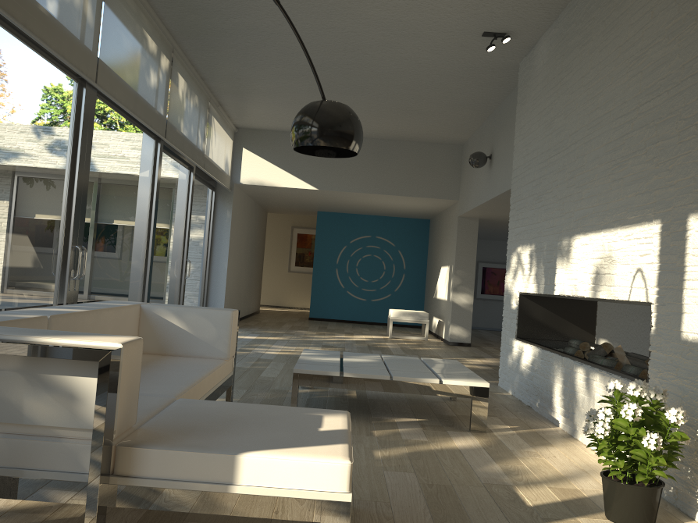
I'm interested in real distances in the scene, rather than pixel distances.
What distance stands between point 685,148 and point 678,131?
125mm

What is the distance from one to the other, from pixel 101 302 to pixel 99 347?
2.02 m

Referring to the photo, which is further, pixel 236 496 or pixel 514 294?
pixel 514 294

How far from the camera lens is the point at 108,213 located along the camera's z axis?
540 centimetres

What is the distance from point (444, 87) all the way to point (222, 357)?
4.70m

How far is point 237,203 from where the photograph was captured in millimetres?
10968

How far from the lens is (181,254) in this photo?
8352mm

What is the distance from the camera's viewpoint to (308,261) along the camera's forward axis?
58.2ft

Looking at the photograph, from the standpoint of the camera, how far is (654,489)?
271 cm

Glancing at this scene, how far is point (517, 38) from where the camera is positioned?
5.92 metres

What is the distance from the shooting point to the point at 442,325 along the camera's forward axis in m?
11.3

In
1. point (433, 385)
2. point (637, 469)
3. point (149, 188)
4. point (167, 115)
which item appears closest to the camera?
point (637, 469)

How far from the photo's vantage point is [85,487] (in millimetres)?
1969

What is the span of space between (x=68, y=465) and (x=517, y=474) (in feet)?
7.22

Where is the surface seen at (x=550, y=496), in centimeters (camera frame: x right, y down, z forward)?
(89, 103, 307)

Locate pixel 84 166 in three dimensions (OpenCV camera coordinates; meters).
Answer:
(-1.81, -0.65, 4.73)

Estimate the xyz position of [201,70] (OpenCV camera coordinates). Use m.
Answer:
(-1.62, -2.10, 7.58)

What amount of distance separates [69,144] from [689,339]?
3823 mm

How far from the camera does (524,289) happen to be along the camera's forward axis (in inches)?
229

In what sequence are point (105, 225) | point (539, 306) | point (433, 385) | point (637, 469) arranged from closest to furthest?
1. point (637, 469)
2. point (433, 385)
3. point (105, 225)
4. point (539, 306)

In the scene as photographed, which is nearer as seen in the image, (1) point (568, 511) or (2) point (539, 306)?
(1) point (568, 511)

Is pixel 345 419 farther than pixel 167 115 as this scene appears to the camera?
No

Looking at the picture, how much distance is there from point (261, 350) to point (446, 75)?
3638mm
